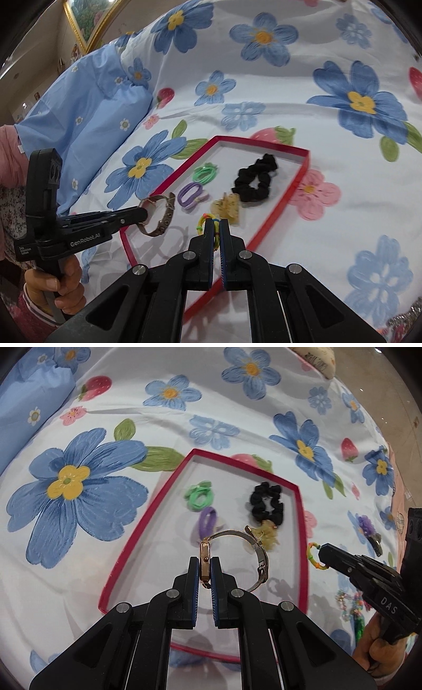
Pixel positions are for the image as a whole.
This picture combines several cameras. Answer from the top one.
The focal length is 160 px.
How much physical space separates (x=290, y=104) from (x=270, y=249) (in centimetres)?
29.6

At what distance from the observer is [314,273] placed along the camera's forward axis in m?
0.13

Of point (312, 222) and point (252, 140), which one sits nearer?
point (312, 222)

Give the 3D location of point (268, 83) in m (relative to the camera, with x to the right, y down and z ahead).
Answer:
(0.145, -0.260, 0.361)

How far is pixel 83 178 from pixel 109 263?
440 mm

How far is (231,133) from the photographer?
0.37 meters

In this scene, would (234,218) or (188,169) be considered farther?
(188,169)

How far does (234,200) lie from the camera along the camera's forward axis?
8.42 inches

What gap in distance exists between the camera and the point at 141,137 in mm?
536

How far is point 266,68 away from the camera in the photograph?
346mm

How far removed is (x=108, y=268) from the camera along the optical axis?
0.647 feet

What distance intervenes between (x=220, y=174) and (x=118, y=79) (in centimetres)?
78.5

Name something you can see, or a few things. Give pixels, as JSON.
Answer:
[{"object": "small multicoloured elastic ring", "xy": [204, 223]}]

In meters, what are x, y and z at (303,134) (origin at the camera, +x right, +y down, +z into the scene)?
(0.163, -0.087, 0.258)

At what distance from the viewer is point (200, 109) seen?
17.06 inches

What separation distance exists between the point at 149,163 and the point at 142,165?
31 millimetres

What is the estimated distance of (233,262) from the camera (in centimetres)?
7.6

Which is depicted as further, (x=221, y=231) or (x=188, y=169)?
(x=188, y=169)
